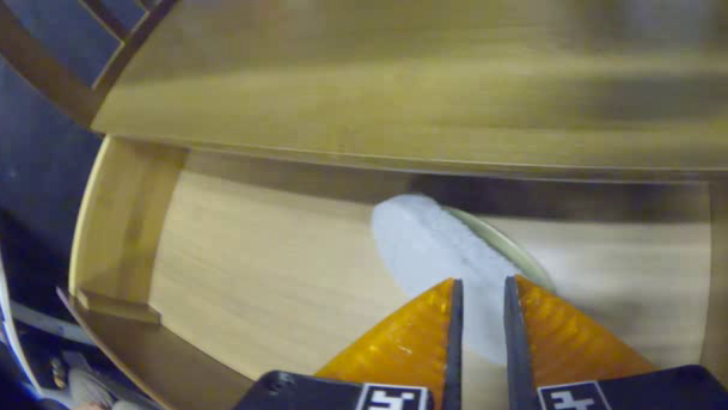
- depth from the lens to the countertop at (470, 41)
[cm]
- 14.2 centimeters
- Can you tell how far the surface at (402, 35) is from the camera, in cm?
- 16.2 centimeters
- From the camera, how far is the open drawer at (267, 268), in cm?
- 30.2 centimeters
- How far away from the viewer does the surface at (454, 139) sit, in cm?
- 12.9 centimeters
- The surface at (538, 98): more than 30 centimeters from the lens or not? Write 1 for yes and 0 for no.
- 0
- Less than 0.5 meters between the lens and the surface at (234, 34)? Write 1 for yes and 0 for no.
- 1
